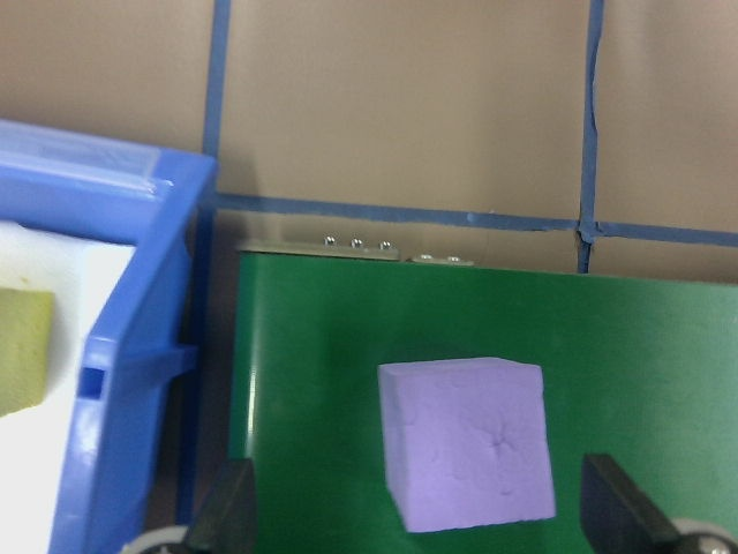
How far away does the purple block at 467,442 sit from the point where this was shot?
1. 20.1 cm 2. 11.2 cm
1
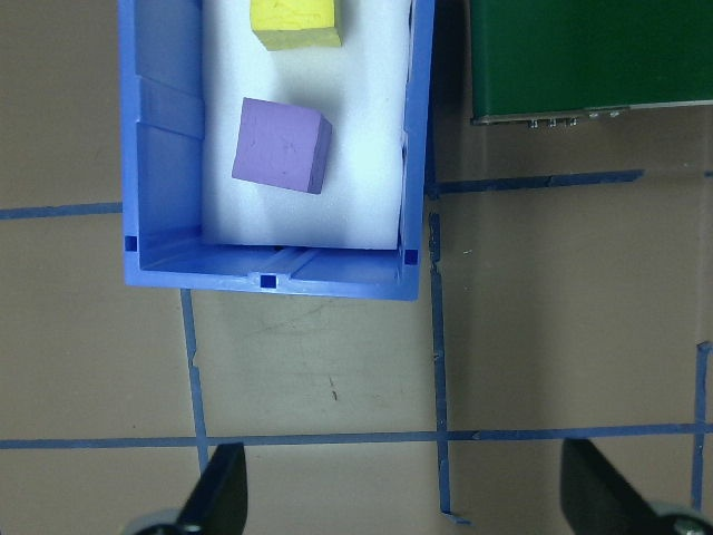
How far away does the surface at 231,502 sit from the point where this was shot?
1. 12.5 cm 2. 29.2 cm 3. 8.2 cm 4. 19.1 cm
1
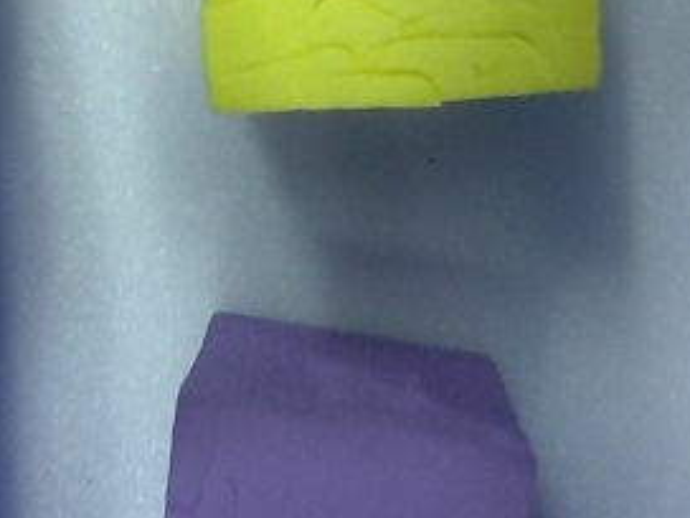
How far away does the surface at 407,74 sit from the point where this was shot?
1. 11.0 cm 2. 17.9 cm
2
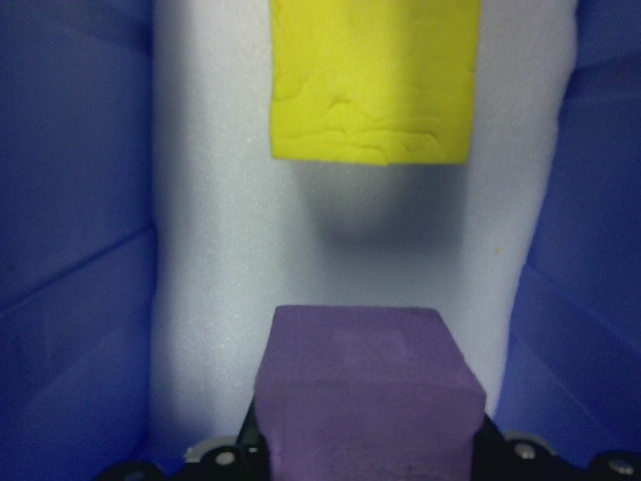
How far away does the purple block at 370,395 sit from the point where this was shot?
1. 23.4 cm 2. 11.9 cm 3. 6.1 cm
2
